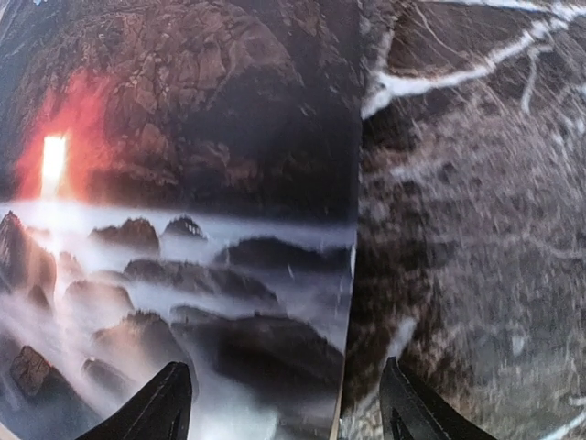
point (264, 128) distance to camera (m) = 0.106
point (170, 170) distance to camera (m) = 0.114
point (167, 89) distance to camera (m) = 0.115
